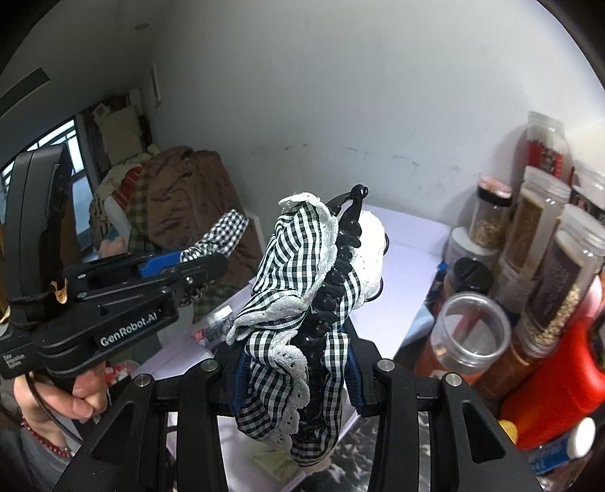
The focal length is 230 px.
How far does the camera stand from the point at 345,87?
0.349 meters

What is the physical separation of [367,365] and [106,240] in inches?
55.45

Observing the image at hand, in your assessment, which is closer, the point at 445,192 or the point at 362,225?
the point at 362,225

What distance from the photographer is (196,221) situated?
2.351 ft

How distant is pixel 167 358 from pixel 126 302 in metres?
0.208

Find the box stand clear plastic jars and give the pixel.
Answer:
(545, 223)

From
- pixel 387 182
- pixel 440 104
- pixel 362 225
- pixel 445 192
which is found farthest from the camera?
pixel 387 182

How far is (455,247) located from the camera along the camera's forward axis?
0.281 meters

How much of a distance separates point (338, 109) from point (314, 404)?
0.476 m

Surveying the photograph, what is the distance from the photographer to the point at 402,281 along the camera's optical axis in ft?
0.988

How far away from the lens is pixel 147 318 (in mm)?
89

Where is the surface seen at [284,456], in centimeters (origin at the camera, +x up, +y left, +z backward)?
(-19.7, 1.4, -17.1)

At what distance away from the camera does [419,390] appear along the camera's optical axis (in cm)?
6.4

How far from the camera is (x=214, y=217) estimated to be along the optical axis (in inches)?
30.25

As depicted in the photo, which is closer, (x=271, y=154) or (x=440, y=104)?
(x=440, y=104)

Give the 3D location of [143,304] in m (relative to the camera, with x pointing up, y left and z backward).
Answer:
(-0.021, 0.071, -0.088)

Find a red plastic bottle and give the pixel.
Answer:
[556, 382]

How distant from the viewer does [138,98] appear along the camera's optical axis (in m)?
1.938

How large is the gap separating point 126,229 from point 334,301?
78.2cm
